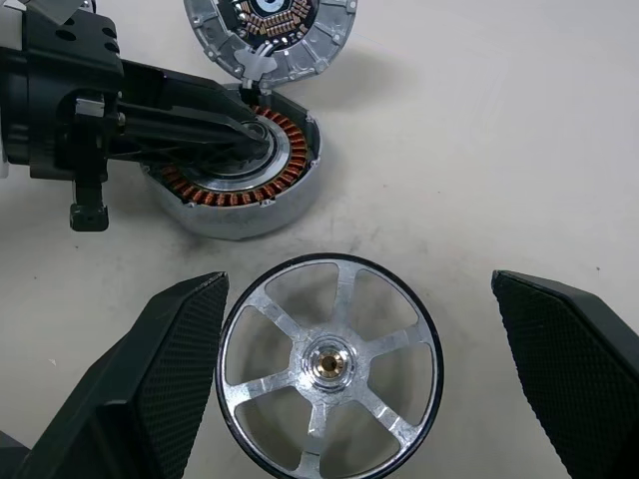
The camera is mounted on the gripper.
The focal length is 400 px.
Is the spot at (104, 92) nearer to the camera than the spot at (196, 92), or the other way round?
the spot at (104, 92)
Is the spot at (31, 147) nearer to the camera than the spot at (419, 266), or the other way round?
the spot at (31, 147)
Where along the depth axis is the spot at (98, 58), counting from the camera in cm? No need to be exact.
13 centimetres
Tell me how far into the scene the spot at (59, 166) sits, measured from the camera. Give it in cm. No need to be exact.
14 centimetres
Find the depth of the spot at (431, 412). Give it in cm. No need to be exact.
14 centimetres
